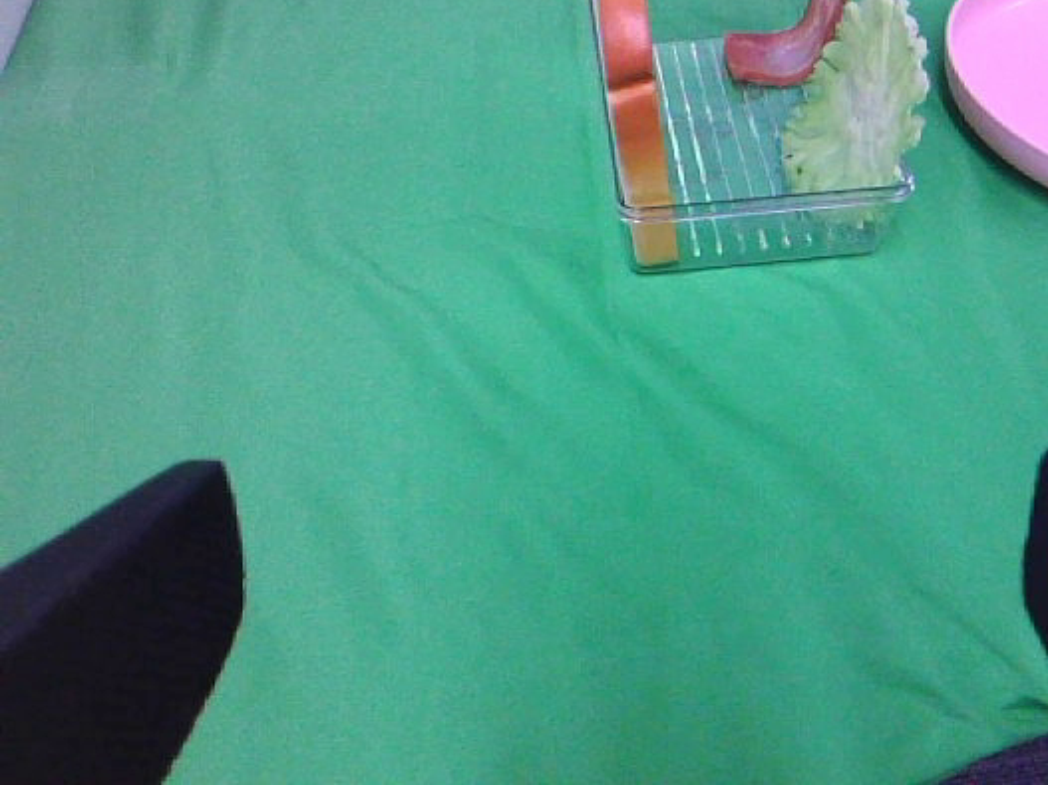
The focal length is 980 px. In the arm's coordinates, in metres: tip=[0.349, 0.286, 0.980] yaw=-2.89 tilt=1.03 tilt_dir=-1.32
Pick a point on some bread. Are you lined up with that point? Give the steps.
Bread: at (633, 92)
Where the gripper would land if lowered vertically: below the picture
Error right in the picture ≈ 0.003 m
Error up in the picture ≈ 0.245 m
Picture right, in the arm's axes = (cos(yaw), sin(yaw)) = (cos(-2.89), sin(-2.89)) = (-0.969, -0.249)
Picture up, in the arm's axes = (-sin(yaw), cos(yaw)) = (0.249, -0.969)
Move = error right * picture right + error up * picture up = 0.003 * (-0.969, -0.249) + 0.245 * (0.249, -0.969) = (0.058, -0.238) m
New position = tip + move = (0.349, 0.286) + (0.058, -0.238) = (0.407, 0.048) m
Distance to move = sqrt(0.058^2 + (-0.238)^2) = 0.245 m
Lined up (within 0.02 m)? 0.245 >= 0.02, so no
